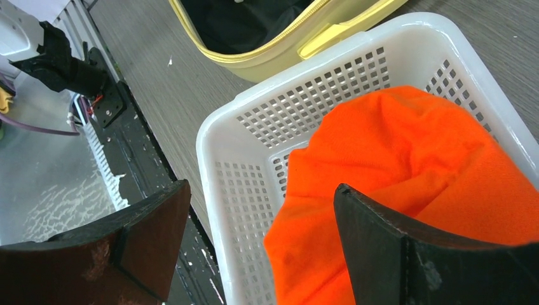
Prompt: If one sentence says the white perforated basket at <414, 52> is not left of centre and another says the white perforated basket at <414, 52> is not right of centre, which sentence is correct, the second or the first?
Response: the first

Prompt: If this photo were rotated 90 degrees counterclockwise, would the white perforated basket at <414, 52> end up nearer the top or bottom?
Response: top

